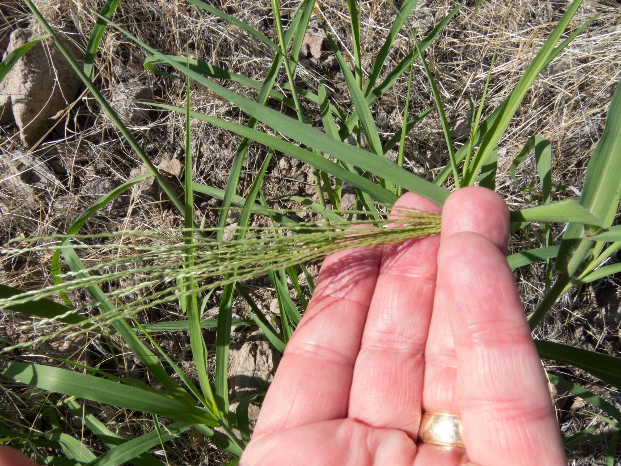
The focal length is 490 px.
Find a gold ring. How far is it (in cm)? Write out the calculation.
Position in the image: (441, 429)
Opposite edges: (420, 425), (461, 433)
Apparent span = √((461 − 420)² + (433 − 425)²) = 42 px
Physical span ≈ 1.4 cm
Depth = focal length × physical span / apparent span = 490 × 1.4 / 42 = 16.3 cm
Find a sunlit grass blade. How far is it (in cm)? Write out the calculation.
Position in the image: (310, 134)
Opposite edges: (106, 20), (444, 199)
Apparent span = √((444 − 106)² + (199 − 20)²) = 382 px
Physical span ≈ 11.5 cm
Depth = focal length × physical span / apparent span = 490 × 11.5 / 382 = 14.8 cm
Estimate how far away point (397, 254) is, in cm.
18.5
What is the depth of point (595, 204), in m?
0.14
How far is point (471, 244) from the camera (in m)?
0.14
